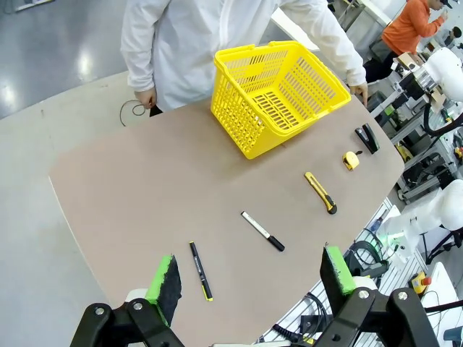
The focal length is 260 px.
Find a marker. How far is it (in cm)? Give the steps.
Pixel: (272, 238)
Opposite edges: (242, 211), (283, 250)
Span in the image = √((283 - 242)² + (250 - 211)²) = 57 px
Physical span ≈ 13.7 cm
Distance = focal length × physical span / span in the image = 260 × 13.7 / 57 = 62.5 cm
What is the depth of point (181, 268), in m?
0.521
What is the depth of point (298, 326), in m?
0.682
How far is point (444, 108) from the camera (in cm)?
166.5
